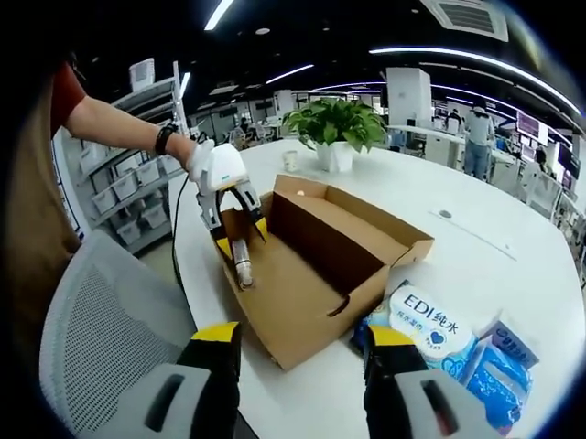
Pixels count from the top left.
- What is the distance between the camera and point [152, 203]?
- Approx. 73.3 inches
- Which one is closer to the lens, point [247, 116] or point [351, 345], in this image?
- Point [351, 345]
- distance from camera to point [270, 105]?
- Approx. 218.7 inches
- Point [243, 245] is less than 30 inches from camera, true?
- Yes
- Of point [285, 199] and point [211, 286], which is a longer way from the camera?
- Point [285, 199]
